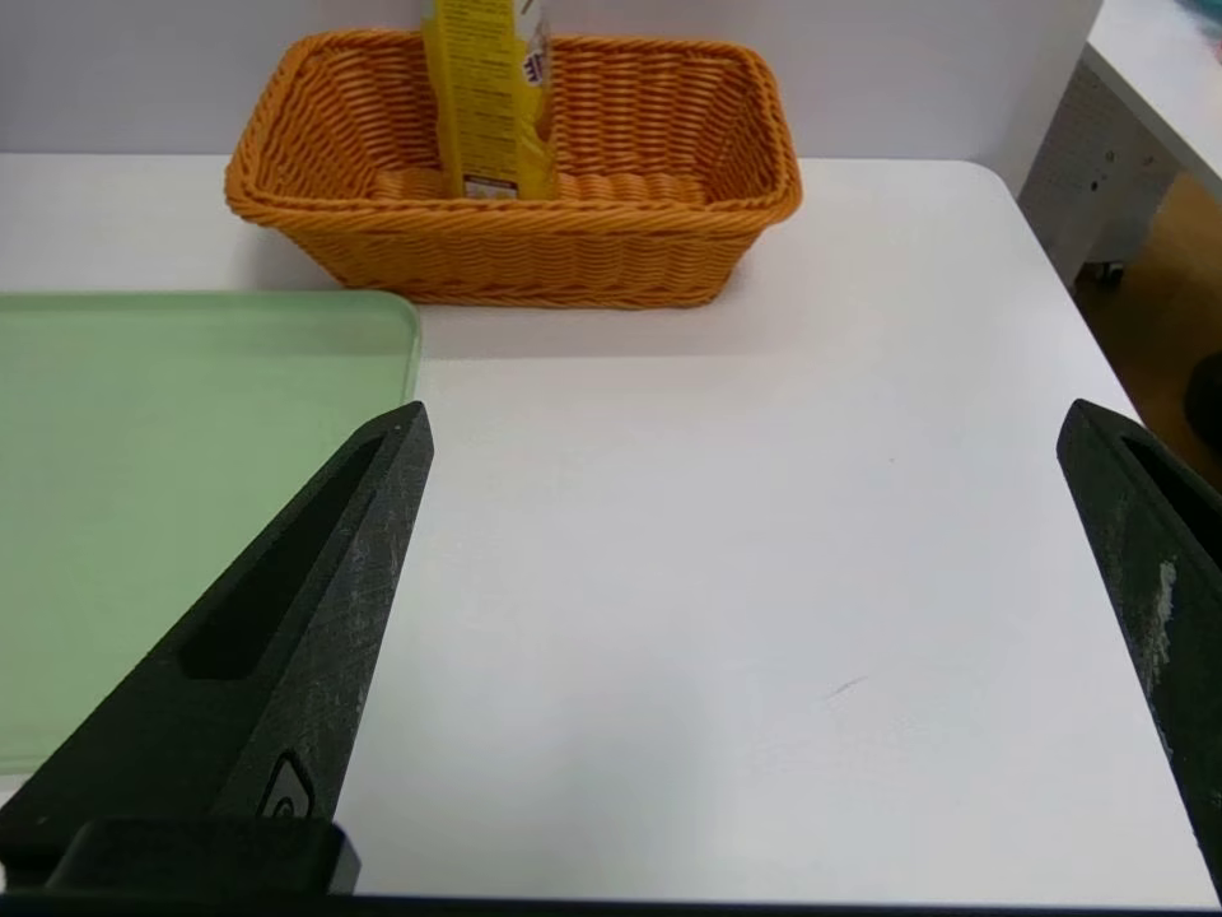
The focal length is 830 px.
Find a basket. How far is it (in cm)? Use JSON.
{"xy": [539, 241], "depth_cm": 42.6}
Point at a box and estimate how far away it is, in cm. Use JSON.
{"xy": [486, 102], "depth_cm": 42.2}
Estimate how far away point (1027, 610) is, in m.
0.378
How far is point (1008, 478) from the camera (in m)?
0.427
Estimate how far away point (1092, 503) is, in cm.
10.8
